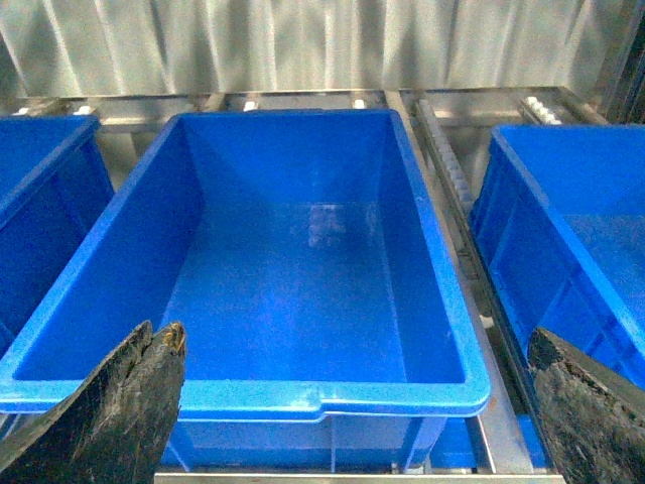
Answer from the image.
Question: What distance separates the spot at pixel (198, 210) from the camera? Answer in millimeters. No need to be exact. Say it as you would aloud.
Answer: seven hundred eight millimetres

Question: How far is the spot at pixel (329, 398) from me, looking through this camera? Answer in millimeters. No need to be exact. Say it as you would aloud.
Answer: two hundred sixty-six millimetres

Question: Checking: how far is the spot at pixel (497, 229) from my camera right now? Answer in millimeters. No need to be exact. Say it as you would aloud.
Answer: five hundred sixty-six millimetres

